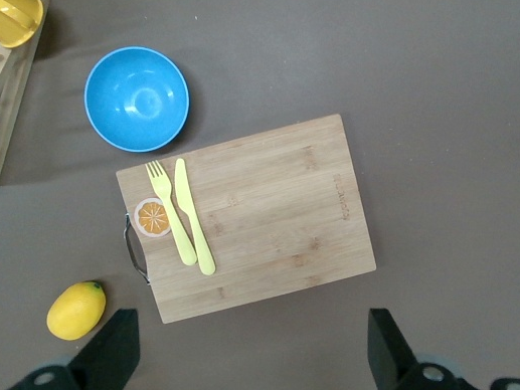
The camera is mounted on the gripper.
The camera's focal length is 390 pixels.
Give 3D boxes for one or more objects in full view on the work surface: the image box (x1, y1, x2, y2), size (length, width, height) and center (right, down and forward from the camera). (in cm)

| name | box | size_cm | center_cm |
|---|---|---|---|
| blue bowl | [84, 46, 189, 152] | [13.2, 12.9, 4.6] | [-16.3, -12.9, 53.4] |

